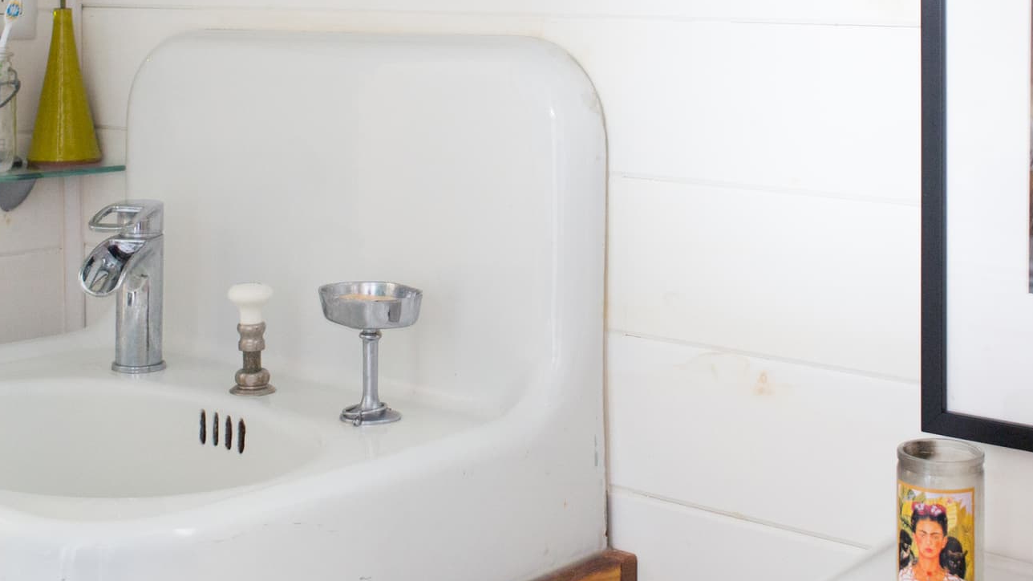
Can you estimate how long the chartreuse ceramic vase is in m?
About 0.16 m
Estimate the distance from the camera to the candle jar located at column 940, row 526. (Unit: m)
About 1.61 m
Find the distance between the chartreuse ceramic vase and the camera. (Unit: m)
About 2.27 m
